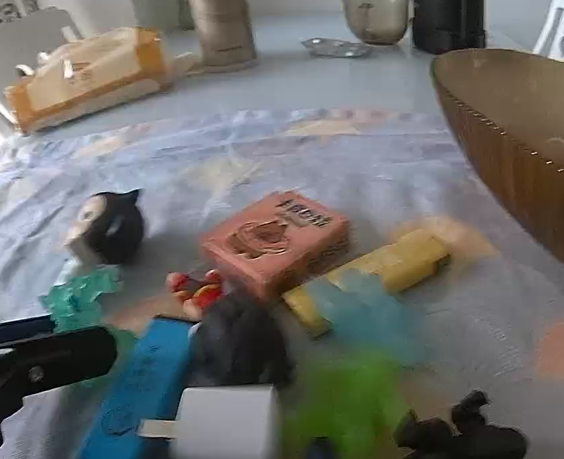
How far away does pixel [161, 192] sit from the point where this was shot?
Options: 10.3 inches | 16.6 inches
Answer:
10.3 inches
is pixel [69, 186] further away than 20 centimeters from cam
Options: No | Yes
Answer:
Yes
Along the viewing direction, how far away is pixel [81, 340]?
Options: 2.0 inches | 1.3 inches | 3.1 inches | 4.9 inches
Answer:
4.9 inches
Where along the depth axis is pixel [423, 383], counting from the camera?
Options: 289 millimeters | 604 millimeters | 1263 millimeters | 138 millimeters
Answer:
138 millimeters
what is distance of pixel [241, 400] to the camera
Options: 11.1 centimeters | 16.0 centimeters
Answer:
11.1 centimeters
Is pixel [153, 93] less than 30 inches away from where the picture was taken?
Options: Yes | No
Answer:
Yes
